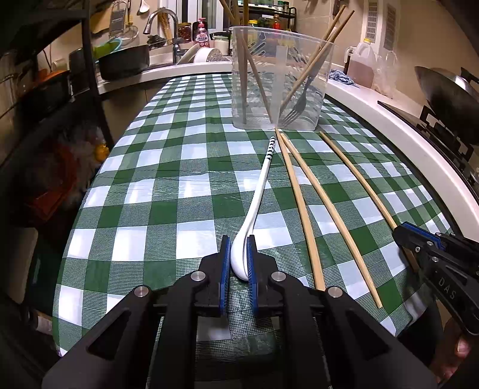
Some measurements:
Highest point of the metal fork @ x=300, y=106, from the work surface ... 74 mm.
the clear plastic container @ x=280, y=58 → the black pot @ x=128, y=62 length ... 590 mm.
